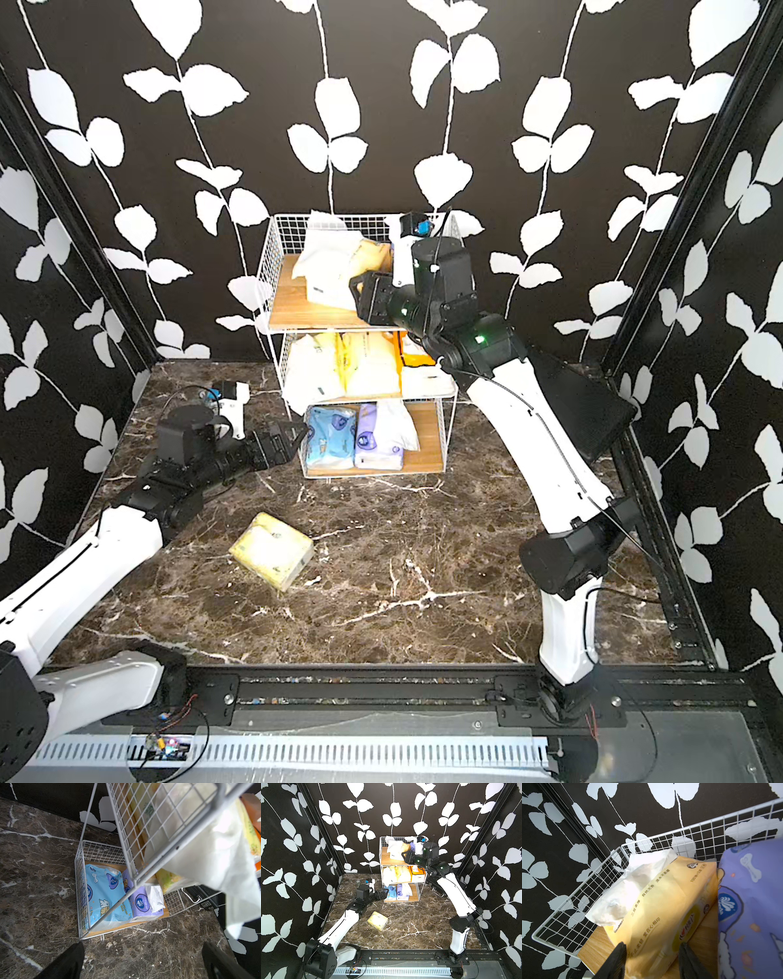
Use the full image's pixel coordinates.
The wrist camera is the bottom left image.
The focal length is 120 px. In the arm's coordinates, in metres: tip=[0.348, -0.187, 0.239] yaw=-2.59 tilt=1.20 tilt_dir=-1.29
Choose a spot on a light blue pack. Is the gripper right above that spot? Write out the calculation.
Light blue pack: pixel (106, 896)
Going straight down, the gripper lands at: (83, 966)
Error right in the picture ≈ -0.003 m
Error up in the picture ≈ 0.121 m
Picture right, in the arm's axes = (cos(yaw), sin(yaw)) = (cos(-2.59), sin(-2.59)) = (-0.852, -0.524)
Picture up, in the arm's axes = (-sin(yaw), cos(yaw)) = (0.524, -0.852)
Move = error right * picture right + error up * picture up = -0.003 * (-0.852, -0.524) + 0.121 * (0.524, -0.852) = (0.066, -0.102) m
New position = tip + move = (0.348, -0.187) + (0.066, -0.102) = (0.414, -0.289) m
Length of the move = sqrt(0.066^2 + (-0.102)^2) = 0.121 m
Lined up (within 0.02 m)? 0.121 >= 0.02, so no
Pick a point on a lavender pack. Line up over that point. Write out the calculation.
Lavender pack: pixel (141, 903)
Going straight down, the gripper lands at: (83, 966)
Error right in the picture ≈ 0.085 m
Error up in the picture ≈ 0.124 m
Picture right, in the arm's axes = (cos(yaw), sin(yaw)) = (cos(-2.59), sin(-2.59)) = (-0.852, -0.524)
Picture up, in the arm's axes = (-sin(yaw), cos(yaw)) = (0.524, -0.852)
Move = error right * picture right + error up * picture up = 0.085 * (-0.852, -0.524) + 0.124 * (0.524, -0.852) = (-0.007, -0.150) m
New position = tip + move = (0.348, -0.187) + (-0.007, -0.150) = (0.341, -0.337) m
Length of the move = sqrt((-0.007)^2 + (-0.150)^2) = 0.150 m
Lined up to begin with (within 0.02 m)? 0.150 >= 0.02, so no
